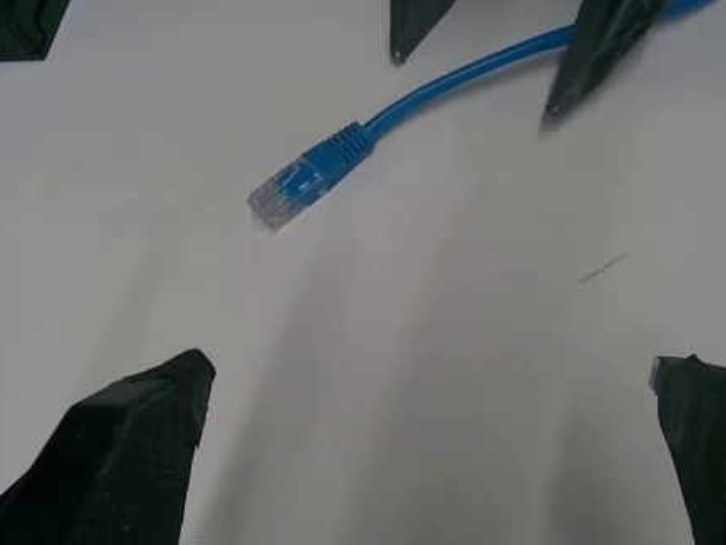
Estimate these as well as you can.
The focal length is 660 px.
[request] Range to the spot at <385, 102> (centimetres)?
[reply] 20.9
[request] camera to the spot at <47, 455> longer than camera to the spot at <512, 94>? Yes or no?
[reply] no
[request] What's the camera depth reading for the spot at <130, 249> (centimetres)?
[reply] 19.7
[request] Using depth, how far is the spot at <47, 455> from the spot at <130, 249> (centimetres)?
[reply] 13.5
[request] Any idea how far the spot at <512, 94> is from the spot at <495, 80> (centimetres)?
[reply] 0.8
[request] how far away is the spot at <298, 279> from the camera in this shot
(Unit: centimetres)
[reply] 18.4
